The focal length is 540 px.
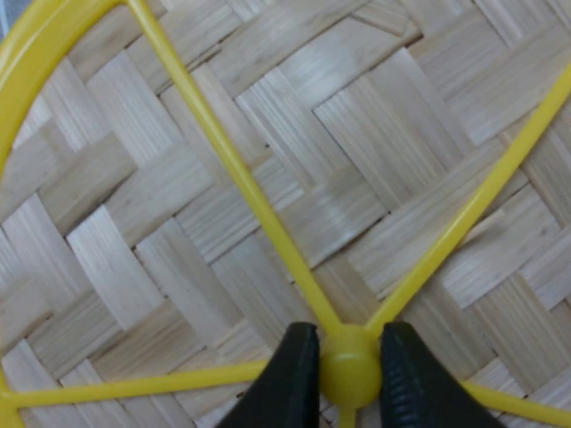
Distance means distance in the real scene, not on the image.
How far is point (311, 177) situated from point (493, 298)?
51 millimetres

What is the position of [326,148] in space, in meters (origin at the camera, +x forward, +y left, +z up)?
(0.128, -0.010, 0.015)

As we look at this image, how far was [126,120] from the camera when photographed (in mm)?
134

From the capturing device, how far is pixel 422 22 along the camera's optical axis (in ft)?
0.418

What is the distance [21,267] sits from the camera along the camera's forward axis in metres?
0.134

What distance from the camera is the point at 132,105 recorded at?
5.29 inches

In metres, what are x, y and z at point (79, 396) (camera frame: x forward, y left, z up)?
(0.131, 0.048, -0.043)

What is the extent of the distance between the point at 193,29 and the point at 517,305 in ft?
0.331

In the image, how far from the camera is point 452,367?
0.121 m

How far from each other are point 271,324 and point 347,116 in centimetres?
5.2

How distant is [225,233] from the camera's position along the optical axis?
129mm

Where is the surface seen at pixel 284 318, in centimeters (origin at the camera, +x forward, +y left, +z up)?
(12.5, 0.0, -2.4)

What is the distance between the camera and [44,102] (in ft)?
0.450

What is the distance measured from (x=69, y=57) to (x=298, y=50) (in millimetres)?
56

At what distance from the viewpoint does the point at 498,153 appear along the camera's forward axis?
0.125 meters

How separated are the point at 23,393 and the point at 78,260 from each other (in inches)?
1.36

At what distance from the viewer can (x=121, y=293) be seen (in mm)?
130

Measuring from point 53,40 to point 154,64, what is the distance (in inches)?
0.97
